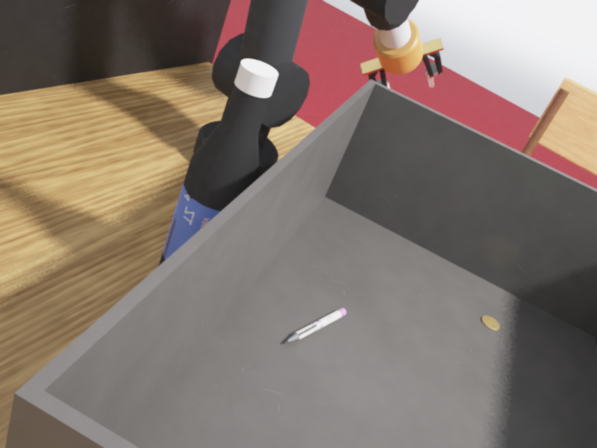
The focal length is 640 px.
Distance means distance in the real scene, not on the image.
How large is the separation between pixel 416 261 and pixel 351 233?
0.289 ft

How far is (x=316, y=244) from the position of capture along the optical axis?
2.450 feet

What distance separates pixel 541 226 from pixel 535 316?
11.4cm

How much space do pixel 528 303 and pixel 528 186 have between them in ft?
0.518

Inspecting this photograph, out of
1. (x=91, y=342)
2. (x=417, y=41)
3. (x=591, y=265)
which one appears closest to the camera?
(x=91, y=342)

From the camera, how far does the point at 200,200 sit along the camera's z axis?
20.57 inches

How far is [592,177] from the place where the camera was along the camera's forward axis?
4005 millimetres

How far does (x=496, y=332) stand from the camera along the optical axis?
2.395 feet

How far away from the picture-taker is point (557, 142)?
1.900 metres

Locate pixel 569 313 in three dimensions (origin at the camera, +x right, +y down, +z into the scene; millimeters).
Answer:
(338, 111, 798)

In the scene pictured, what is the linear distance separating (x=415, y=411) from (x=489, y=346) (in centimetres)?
16.7

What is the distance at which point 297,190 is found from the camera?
2.021 feet

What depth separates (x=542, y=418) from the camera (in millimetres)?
635

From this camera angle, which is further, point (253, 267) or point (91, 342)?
point (253, 267)

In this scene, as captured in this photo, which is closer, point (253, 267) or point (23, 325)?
point (23, 325)

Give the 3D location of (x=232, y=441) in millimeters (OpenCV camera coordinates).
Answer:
(-50, 165, 484)

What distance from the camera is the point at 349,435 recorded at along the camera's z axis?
0.529 meters
